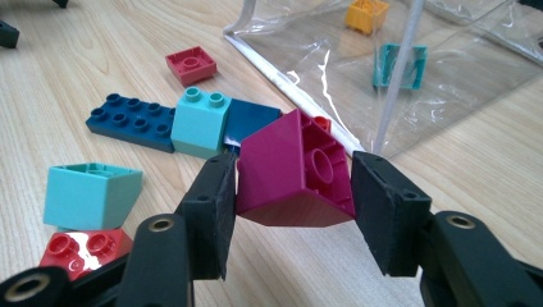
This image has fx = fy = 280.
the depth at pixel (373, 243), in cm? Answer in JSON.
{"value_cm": 8.2}
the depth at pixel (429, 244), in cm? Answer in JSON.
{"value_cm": 6.6}
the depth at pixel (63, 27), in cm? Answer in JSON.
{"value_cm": 28.3}
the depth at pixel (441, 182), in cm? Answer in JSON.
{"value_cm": 17.8}
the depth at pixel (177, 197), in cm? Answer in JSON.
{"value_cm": 16.4}
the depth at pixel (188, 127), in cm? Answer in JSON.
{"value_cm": 17.3}
